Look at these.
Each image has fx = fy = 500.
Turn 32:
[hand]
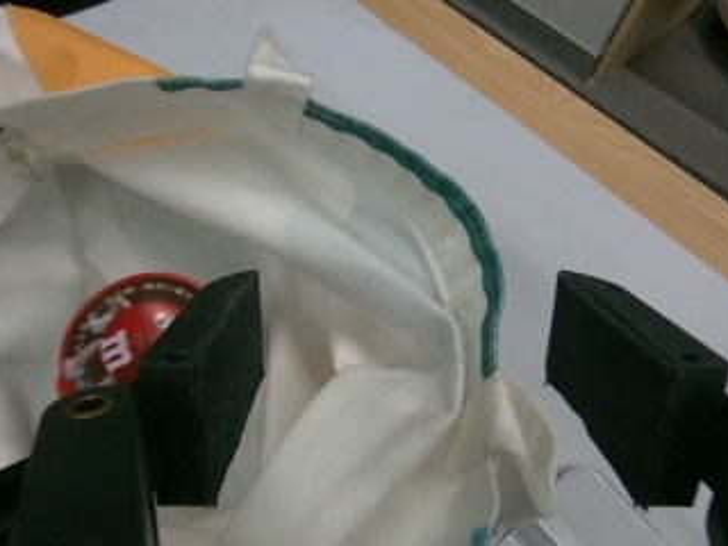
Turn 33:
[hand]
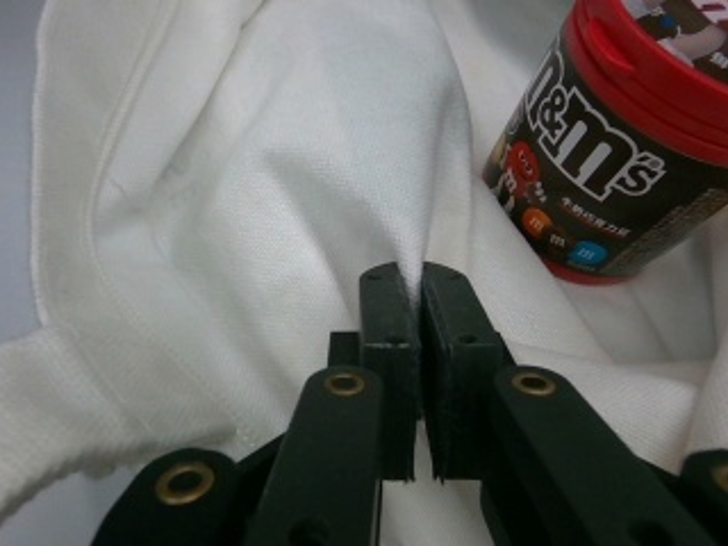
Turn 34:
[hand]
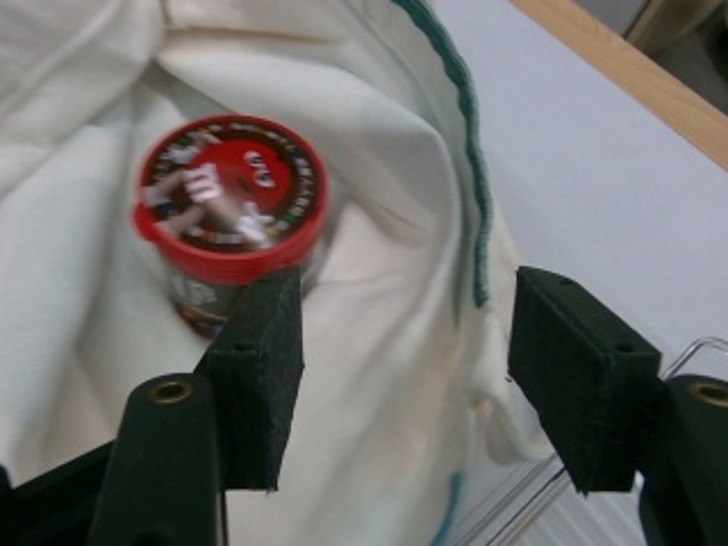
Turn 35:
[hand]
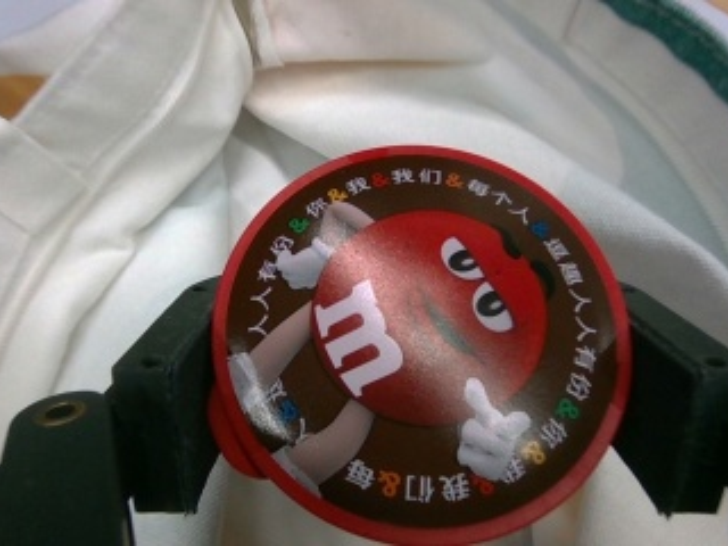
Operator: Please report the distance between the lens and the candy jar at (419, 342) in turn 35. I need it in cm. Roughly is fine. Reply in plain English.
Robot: 8 cm from the camera.
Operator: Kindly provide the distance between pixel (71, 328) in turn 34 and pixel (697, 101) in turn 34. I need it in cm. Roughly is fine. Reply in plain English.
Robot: Straight line: 46 cm.
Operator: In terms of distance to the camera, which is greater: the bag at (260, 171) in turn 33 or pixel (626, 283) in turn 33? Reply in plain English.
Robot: Pixel (626, 283) in turn 33 is more distant.
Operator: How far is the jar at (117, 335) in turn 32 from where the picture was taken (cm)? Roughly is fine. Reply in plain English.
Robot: It's about 19 cm away.
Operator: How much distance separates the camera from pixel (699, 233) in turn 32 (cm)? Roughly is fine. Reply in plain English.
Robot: The camera is 36 cm from pixel (699, 233) in turn 32.
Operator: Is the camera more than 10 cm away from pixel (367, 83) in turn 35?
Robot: Yes.
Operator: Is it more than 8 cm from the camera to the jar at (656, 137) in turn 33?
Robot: Yes.
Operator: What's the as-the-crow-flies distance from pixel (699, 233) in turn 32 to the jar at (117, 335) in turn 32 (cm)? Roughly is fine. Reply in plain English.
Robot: That's roughly 39 cm.
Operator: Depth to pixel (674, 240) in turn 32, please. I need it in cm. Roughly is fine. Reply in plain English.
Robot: It's roughly 36 cm from the lens.
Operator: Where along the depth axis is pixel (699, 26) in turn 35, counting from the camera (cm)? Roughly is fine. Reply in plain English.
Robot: Pixel (699, 26) in turn 35 sits about 12 cm away.
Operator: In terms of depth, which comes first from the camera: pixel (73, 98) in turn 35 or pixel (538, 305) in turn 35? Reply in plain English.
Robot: The nearer one is pixel (538, 305) in turn 35.
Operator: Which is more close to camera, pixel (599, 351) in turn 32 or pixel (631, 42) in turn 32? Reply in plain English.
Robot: It looks like pixel (599, 351) in turn 32 is nearer.
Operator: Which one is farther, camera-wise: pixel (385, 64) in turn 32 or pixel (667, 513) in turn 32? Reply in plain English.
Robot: Pixel (385, 64) in turn 32, I'd say.
